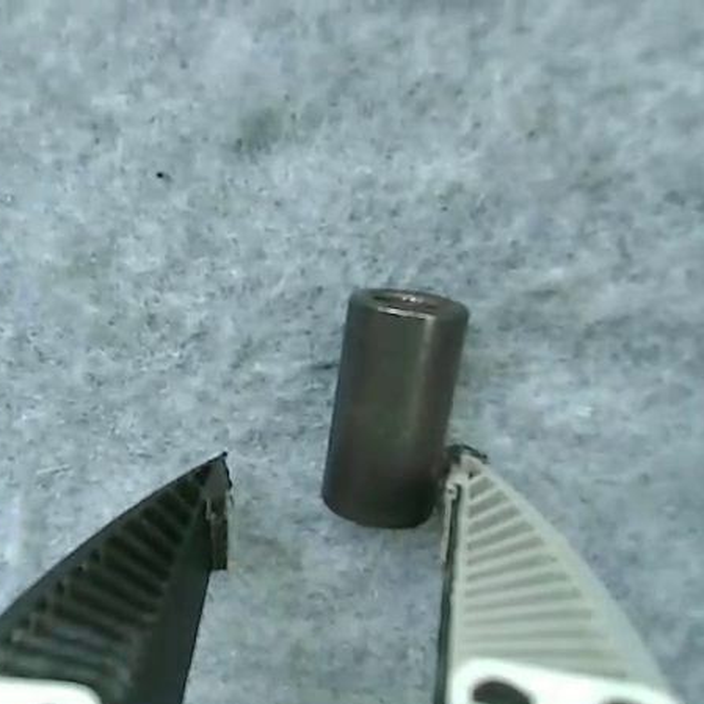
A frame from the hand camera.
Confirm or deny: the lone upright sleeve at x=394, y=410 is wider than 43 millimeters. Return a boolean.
False
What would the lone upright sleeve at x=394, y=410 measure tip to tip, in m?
About 0.043 meters
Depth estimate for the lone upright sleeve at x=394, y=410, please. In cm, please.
About 12.4 centimeters
